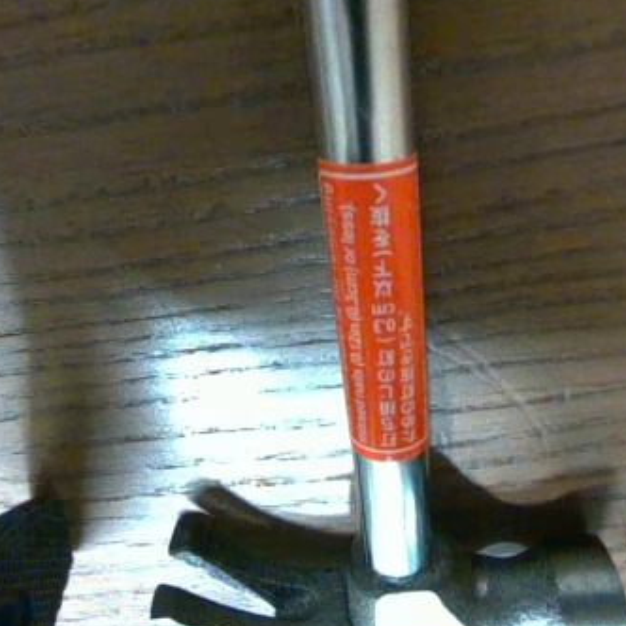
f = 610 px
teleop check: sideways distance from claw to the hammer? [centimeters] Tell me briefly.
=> Should be 0.6 cm right.
